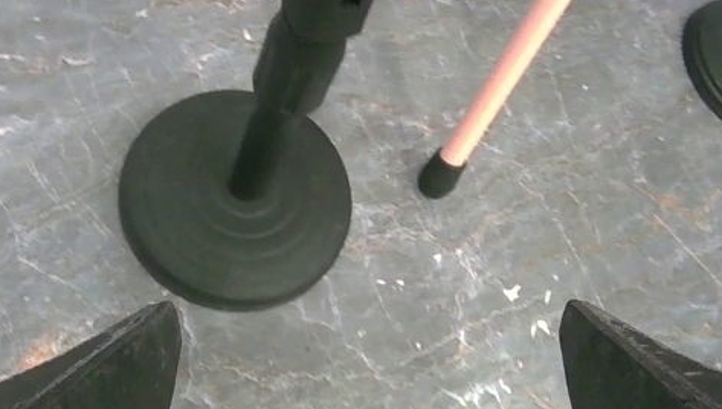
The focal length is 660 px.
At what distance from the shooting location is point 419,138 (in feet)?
1.21

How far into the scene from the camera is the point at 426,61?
0.39m

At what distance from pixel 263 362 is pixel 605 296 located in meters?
0.20

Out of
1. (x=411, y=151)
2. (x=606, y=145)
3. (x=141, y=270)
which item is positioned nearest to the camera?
(x=141, y=270)

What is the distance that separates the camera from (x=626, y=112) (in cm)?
42.9

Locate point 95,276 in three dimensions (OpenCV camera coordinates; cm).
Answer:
(-11.6, 3.2, 29.0)

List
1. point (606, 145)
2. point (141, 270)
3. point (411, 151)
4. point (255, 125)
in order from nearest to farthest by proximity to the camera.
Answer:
point (255, 125)
point (141, 270)
point (411, 151)
point (606, 145)

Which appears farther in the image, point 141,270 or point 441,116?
point 441,116

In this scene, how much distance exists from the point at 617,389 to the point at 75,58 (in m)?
0.30

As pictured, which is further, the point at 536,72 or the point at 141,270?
the point at 536,72

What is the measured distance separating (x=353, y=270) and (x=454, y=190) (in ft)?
0.25

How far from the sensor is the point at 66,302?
11.12 inches

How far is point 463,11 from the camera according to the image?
413mm

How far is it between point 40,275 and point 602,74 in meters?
0.35

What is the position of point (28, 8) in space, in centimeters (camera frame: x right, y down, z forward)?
(-15.9, -9.4, 32.4)

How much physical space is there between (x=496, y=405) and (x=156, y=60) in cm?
24.3

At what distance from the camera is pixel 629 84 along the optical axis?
0.44 m

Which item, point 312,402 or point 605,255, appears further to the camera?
point 605,255

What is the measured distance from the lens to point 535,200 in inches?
14.98

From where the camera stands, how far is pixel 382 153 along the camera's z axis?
14.11 inches

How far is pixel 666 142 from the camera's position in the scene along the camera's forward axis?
0.43 meters

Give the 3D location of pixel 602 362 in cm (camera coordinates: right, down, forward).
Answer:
(4.5, 2.9, 12.0)

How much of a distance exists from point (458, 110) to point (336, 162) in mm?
93
